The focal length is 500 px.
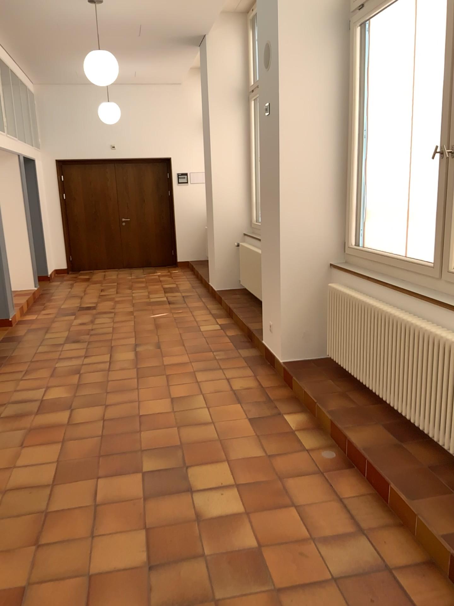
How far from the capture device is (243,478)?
2.79 metres

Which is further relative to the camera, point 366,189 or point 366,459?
point 366,189

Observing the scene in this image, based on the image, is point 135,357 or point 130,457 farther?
point 135,357

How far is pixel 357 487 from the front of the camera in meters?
2.68

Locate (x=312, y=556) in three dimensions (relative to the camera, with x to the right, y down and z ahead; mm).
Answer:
(375, 1130, 2195)

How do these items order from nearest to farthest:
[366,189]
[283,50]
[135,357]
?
[283,50] → [366,189] → [135,357]

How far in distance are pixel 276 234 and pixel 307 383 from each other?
4.16ft

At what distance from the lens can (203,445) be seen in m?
3.17

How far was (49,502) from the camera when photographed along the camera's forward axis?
263 cm

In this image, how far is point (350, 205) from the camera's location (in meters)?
4.11

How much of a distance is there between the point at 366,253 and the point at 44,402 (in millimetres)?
2724

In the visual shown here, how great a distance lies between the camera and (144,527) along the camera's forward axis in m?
2.41

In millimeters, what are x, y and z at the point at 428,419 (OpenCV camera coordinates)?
(1096, 665, 2736)

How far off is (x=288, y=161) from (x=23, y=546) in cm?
314

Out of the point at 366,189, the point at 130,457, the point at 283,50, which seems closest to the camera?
the point at 130,457

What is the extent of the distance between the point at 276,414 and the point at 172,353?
5.50 ft

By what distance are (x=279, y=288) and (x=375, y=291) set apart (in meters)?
1.02

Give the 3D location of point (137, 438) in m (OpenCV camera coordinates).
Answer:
(-0.58, 0.92, 3.28)

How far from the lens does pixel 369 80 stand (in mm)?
3959

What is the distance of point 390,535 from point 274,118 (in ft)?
10.1

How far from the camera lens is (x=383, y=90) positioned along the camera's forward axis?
3.98m

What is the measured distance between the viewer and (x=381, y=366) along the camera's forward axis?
3.26m
